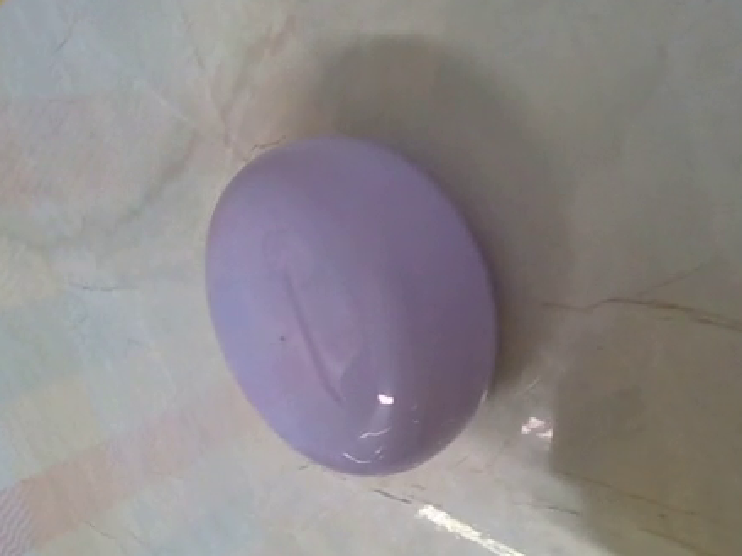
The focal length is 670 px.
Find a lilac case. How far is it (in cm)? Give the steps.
Pixel: (350, 328)
Edge pixels: (274, 148), (428, 457)
Apparent size = √((428 - 274)² + (457 - 148)²) = 345 px
True size ≈ 4.6 cm
Distance from the camera = focal length × true size / apparent size = 670 × 4.6 / 345 = 8.9 cm
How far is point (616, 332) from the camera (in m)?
0.082
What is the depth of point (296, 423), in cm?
9.7
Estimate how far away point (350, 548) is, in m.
0.142
